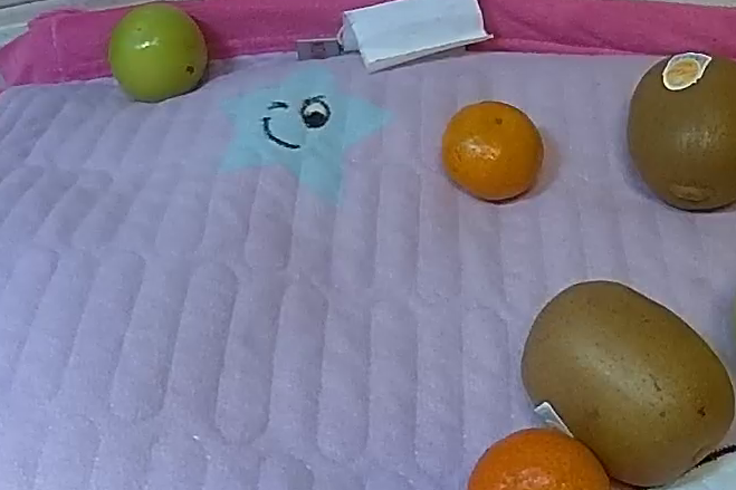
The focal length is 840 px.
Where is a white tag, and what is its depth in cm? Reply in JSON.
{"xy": [685, 67], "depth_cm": 30.3}
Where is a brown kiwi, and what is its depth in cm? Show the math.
Pixel: (617, 364)
Opposite edges: (549, 303), (706, 453)
Size in pixels = √((706 − 549)² + (453 − 303)²) = 217 px
Real size ≈ 6.4 cm
Depth = focal length × real size ÷ size in pixels = 840 × 6.4 ÷ 217 = 24.8 cm
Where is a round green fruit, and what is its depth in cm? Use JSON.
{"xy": [158, 53], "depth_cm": 34.8}
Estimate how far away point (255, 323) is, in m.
0.263
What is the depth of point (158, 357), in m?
0.243
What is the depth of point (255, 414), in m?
0.244
